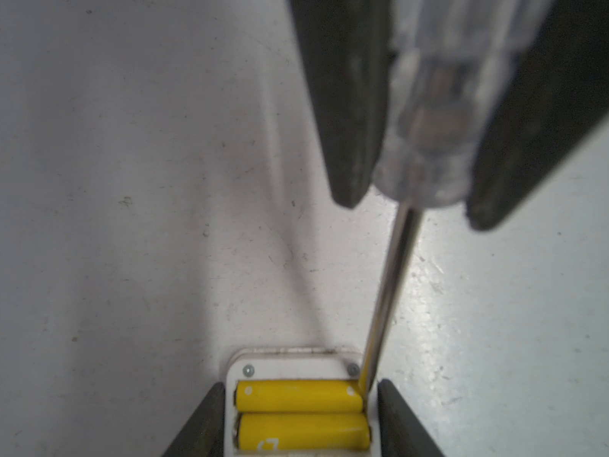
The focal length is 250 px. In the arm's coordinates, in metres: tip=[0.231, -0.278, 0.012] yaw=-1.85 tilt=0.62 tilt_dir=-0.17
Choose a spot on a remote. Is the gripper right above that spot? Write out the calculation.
Remote: at (292, 368)
Going straight down, the gripper lands at: (291, 398)
Error right in the image ≈ 0.000 m
Error up in the image ≈ 0.009 m
Image right, in the arm's axes = (cos(yaw), sin(yaw)) = (cos(-1.85), sin(-1.85)) = (-0.276, -0.961)
Image up, in the arm's axes = (-sin(yaw), cos(yaw)) = (0.961, -0.276)
Move = error right × image right + error up × image up = 0.000 × (-0.276, -0.961) + 0.009 × (0.961, -0.276) = (0.009, -0.002) m
New position = tip + move = (0.231, -0.278) + (0.009, -0.002) = (0.240, -0.280) m
Length of the move = √(0.009² + (-0.002)²) = 0.009 m
Lined up (within 0.02 m)? 0.009 < 0.02, so yes
